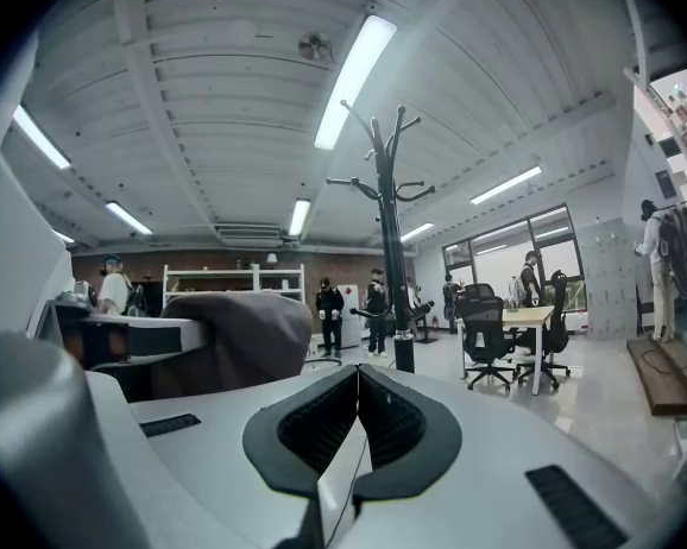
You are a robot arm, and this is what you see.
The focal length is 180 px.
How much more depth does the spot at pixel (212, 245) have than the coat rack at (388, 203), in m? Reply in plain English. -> by 2.48 m
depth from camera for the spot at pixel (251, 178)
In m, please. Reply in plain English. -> It's about 1.82 m away.
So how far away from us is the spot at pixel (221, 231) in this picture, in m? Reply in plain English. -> Maybe 2.63 m.
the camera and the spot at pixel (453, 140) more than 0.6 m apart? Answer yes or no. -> Yes
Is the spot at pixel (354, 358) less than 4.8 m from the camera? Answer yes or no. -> Yes
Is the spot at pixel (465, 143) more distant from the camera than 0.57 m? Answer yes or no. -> Yes
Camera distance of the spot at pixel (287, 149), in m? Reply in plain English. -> That's 1.49 m.
